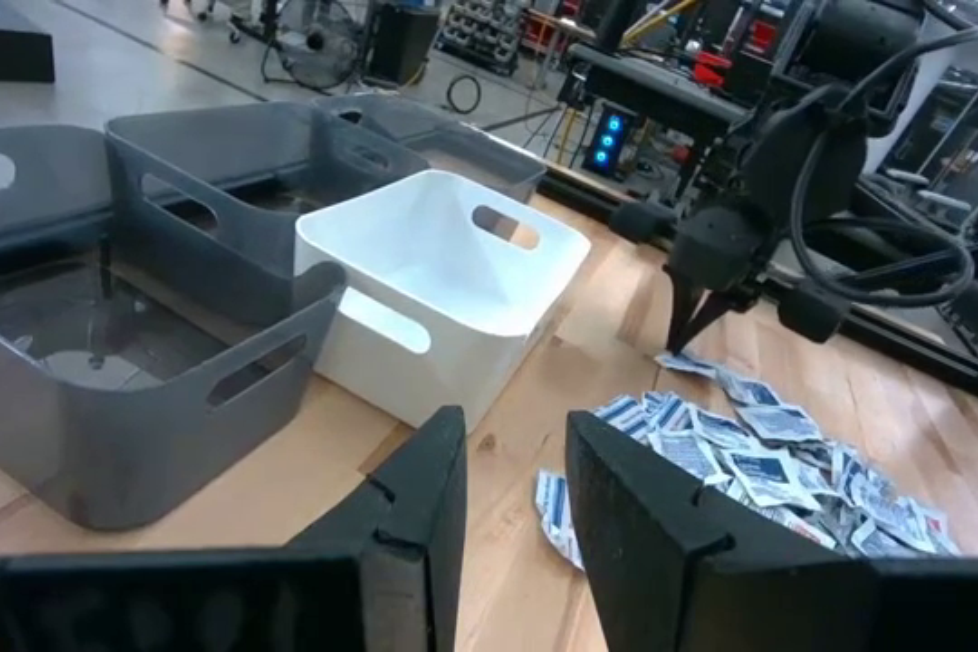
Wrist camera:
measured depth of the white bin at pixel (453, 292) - 477 millimetres
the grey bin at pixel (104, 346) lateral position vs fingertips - Left: 226 millimetres
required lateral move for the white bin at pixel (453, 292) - Left
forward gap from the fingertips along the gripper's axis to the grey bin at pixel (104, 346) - 222 millimetres
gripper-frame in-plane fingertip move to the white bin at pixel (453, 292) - Left: 24 millimetres / down: 82 millimetres
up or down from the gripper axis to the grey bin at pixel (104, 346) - Down
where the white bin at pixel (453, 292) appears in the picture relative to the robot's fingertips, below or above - Above
